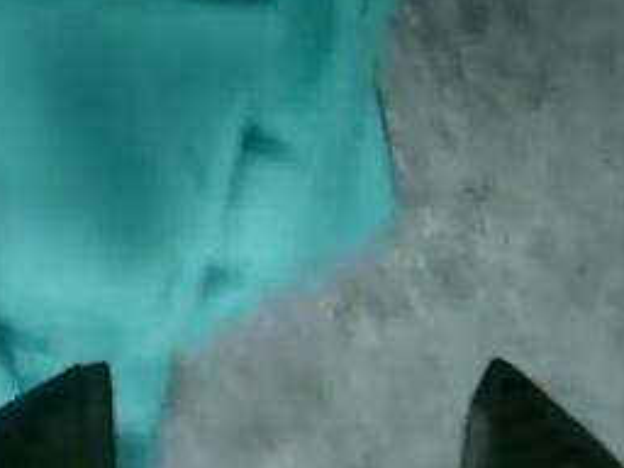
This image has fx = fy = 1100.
### Let me know the depth of point column 225, row 422. Measure in cm.
~18.4 centimeters

### Figure out whether point column 274, row 132 or point column 176, row 383 is nearer the camera.
Point column 274, row 132

### What's the distance from my viewpoint to point column 478, row 364? Measure in cm.
~18.4 centimeters

### Work out how far point column 244, row 413 is from the camera's viewpoint. Measure in cm.
~18.3 centimeters

### Guess how far point column 288, row 15 is from the lens. Measure in cm.
~13.3 centimeters

### distance camera point column 135, row 247
Measure in cm.
~14.0 centimeters

